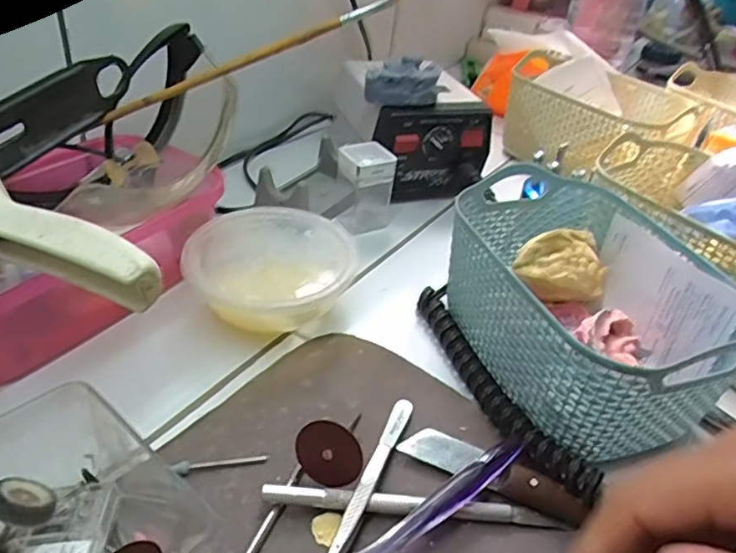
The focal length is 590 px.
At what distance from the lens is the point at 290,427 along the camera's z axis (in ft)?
1.02

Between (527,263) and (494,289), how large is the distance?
1.98 inches

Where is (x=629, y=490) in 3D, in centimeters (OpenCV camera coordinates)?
(8.5, 6.9, 19.3)

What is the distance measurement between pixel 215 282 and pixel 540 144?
37.0 cm

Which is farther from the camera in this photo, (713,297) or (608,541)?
(713,297)

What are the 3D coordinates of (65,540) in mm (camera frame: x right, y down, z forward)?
(-117, 102, 232)

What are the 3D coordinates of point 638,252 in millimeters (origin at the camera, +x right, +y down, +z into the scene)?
(170, -15, 373)

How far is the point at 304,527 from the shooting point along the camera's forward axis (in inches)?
10.63

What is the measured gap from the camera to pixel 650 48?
3.202 ft

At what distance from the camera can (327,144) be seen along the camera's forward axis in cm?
51.0

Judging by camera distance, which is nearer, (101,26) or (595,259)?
(595,259)

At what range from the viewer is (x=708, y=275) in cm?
32.4

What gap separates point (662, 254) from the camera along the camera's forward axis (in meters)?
0.35

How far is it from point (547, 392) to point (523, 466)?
3.9cm

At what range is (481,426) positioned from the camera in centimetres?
32.4

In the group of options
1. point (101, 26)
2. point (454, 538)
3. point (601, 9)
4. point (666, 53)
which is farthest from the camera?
point (666, 53)

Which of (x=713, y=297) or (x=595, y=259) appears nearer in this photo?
(x=713, y=297)

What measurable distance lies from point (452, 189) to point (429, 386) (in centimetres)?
23.5

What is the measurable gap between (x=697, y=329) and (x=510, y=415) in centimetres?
11.9

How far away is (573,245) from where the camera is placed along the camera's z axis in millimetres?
373

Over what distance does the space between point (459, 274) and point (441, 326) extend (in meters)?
0.04

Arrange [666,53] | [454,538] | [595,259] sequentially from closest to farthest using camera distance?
[454,538] < [595,259] < [666,53]

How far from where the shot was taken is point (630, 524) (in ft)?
0.62
